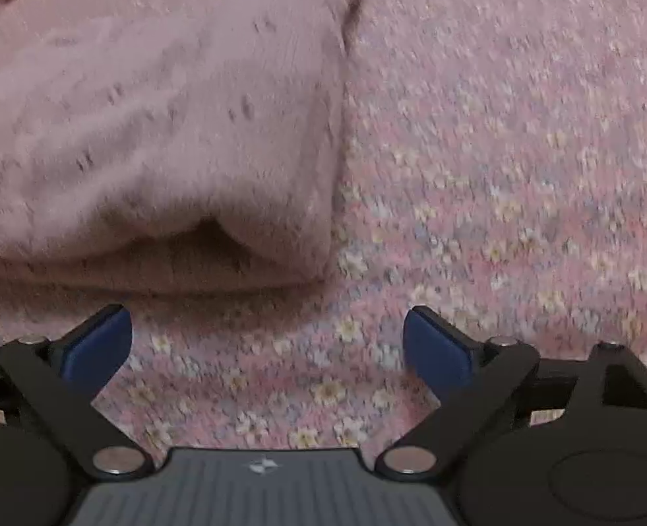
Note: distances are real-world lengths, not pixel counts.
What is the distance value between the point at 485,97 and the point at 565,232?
94mm

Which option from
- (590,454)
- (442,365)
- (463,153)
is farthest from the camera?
(463,153)

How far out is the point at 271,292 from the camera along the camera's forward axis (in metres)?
0.191

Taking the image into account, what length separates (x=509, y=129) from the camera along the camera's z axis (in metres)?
0.222

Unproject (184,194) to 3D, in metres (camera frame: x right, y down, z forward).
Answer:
(-0.047, -0.023, 0.162)

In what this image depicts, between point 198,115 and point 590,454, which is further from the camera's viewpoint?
point 198,115

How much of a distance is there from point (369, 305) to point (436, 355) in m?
0.066

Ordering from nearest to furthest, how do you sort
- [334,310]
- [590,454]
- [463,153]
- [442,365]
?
[590,454]
[442,365]
[334,310]
[463,153]

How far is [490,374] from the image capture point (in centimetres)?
8.4

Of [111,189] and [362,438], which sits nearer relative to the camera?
[362,438]

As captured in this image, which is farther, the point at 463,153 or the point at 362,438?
the point at 463,153

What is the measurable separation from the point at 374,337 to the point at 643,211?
0.425 ft

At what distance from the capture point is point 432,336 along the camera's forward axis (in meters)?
0.118

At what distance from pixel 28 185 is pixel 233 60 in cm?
12.0

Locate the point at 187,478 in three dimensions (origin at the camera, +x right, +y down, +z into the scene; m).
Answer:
(-0.016, 0.027, 0.056)

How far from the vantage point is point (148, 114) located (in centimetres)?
19.5

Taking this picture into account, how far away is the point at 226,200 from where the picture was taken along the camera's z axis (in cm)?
15.6

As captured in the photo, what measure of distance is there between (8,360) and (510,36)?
12.17 inches

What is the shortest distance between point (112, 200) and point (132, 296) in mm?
45

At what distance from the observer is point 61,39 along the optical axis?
295 mm

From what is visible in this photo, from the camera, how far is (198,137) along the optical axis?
0.168 metres

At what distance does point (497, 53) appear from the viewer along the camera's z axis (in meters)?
0.262

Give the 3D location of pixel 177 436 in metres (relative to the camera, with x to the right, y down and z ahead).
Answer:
(-0.049, 0.062, 0.159)
